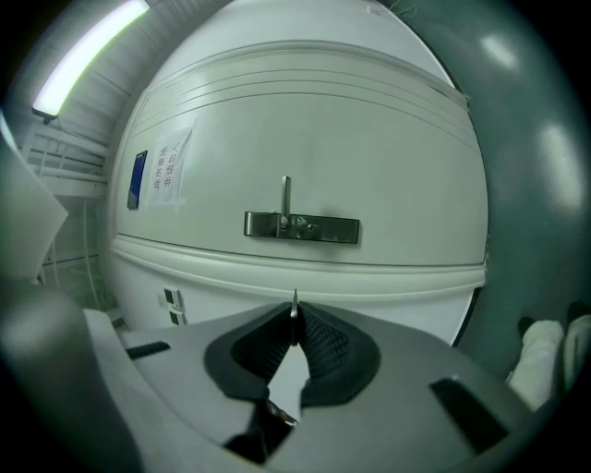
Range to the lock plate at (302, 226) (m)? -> 0.379 m.
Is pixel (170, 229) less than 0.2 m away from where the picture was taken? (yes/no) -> No.
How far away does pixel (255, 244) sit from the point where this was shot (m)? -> 0.401 m.
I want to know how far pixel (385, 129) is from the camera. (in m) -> 0.351 m.
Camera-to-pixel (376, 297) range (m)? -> 0.370 m.
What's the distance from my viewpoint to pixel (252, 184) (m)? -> 0.390 m.
